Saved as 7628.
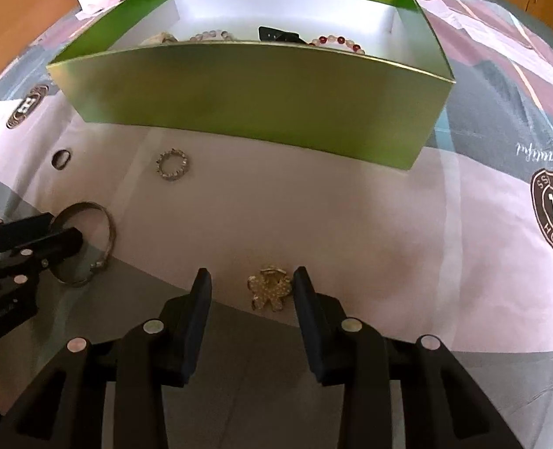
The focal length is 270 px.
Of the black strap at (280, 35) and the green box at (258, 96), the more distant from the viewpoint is the black strap.
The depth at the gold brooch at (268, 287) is 12.9 centimetres.
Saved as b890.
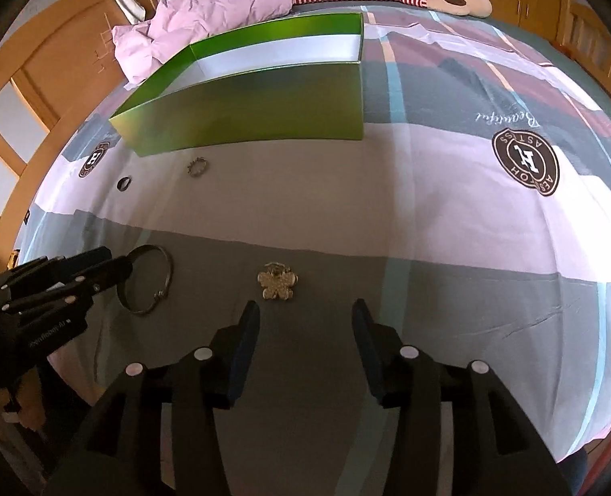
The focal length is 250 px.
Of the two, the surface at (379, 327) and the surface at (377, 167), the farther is the surface at (377, 167).
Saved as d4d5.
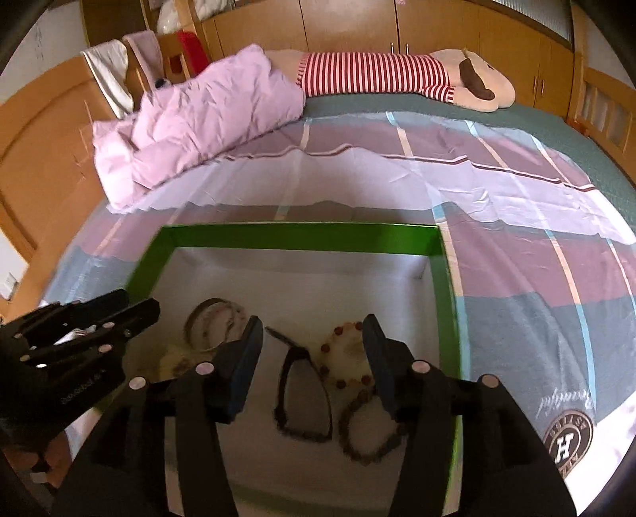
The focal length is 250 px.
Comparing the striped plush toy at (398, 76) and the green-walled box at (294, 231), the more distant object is the striped plush toy.
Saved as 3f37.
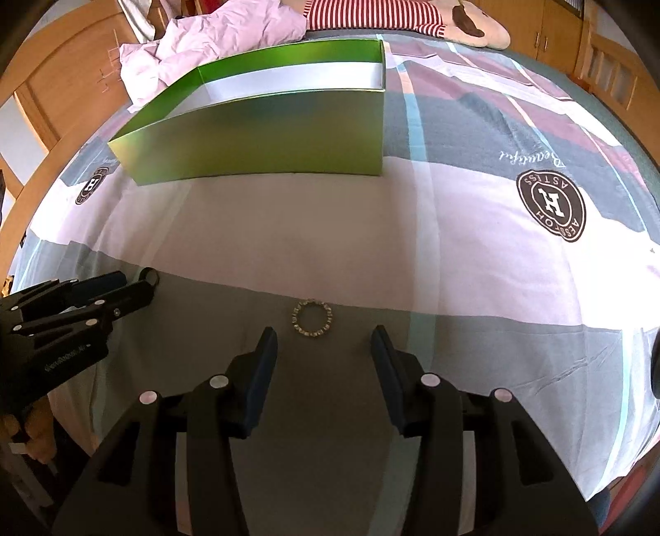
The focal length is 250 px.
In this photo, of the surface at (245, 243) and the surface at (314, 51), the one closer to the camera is the surface at (245, 243).
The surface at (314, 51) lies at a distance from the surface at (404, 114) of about 15.1 centimetres.
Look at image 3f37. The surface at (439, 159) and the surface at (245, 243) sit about 17.2 centimetres from each other.
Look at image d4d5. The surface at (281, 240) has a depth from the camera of 21.4 centimetres.
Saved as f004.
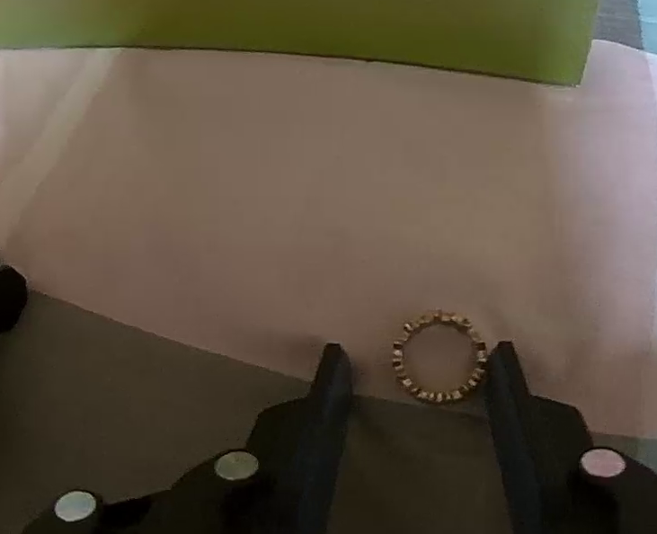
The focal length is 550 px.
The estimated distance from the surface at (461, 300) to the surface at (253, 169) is 7.0 centimetres.
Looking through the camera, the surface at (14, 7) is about 18.8 centimetres away.
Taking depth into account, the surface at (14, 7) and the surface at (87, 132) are 7.9 centimetres apart.
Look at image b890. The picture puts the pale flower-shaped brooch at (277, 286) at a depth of 14.3 centimetres.
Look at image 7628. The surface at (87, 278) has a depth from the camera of 13.3 centimetres.
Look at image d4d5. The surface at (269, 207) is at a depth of 33.3 centimetres.
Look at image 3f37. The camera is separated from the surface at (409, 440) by 9.9 centimetres.
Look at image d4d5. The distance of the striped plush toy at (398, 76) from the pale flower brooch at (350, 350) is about 84.8 centimetres.
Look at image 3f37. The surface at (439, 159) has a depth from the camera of 18.9 centimetres.
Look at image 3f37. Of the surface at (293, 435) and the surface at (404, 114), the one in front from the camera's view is the surface at (293, 435).
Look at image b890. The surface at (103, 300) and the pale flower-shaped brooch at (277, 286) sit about 17.2 centimetres from each other.
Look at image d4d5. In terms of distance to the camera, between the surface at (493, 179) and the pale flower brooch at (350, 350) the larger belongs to the surface at (493, 179).
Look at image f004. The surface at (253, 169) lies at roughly 15.7 centimetres from the camera.
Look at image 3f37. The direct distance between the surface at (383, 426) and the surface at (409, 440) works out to 1.6 centimetres.
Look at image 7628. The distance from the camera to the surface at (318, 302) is 9.2 centimetres.
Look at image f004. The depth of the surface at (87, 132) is 17.7 centimetres.
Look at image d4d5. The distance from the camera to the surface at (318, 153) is 41.1 centimetres.
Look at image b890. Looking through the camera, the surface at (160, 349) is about 14.0 centimetres away.
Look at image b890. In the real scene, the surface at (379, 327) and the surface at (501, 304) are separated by 9.7 centimetres, point to point.
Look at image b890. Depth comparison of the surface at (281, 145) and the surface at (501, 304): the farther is the surface at (281, 145).
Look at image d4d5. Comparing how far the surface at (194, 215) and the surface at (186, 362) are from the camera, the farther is the surface at (194, 215).
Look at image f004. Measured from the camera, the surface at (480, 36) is 14.7 centimetres away.
